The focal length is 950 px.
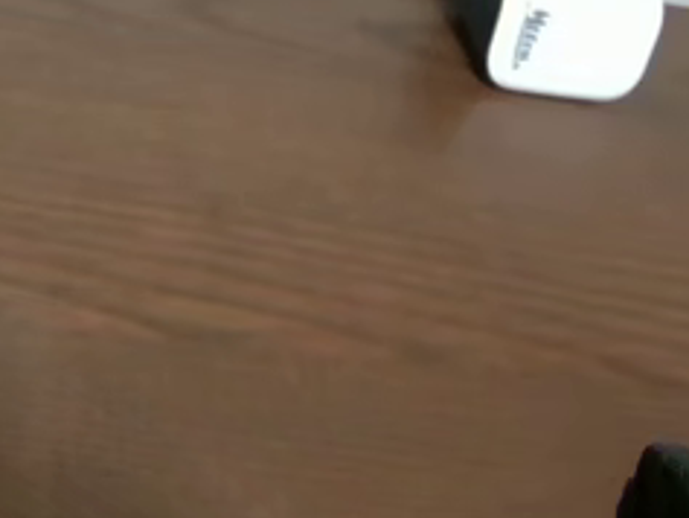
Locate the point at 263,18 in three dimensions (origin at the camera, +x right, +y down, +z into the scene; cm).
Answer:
(-4.3, -12.6, 48.9)

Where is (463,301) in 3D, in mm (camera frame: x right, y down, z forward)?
(42, 15, 371)

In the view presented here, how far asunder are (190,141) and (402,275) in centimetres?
10.4

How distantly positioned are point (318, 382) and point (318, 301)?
38 millimetres

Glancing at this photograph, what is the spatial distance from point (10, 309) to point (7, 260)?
0.023 meters

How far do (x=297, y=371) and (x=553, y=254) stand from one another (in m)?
0.140

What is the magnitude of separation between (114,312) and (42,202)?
0.196 feet

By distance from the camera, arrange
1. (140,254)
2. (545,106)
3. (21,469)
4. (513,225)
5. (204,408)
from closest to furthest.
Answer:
(21,469) → (204,408) → (140,254) → (513,225) → (545,106)

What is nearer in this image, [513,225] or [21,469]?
[21,469]

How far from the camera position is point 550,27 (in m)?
0.478

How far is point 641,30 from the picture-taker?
48.7 cm

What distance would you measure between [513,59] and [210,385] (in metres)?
0.263

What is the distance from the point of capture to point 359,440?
0.307m

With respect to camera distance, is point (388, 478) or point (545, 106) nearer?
point (388, 478)

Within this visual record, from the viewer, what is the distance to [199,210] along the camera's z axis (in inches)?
14.28

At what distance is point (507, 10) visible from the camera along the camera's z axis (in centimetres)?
47.1

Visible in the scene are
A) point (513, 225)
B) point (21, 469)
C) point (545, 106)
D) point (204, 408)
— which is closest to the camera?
point (21, 469)

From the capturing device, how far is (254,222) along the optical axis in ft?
1.209

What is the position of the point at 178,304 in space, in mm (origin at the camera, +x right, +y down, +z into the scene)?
(-58, 16, 323)

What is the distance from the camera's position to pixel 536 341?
0.367 metres

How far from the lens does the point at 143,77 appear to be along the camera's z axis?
419 millimetres

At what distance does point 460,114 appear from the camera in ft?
1.542

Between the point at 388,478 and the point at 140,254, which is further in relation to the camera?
the point at 140,254
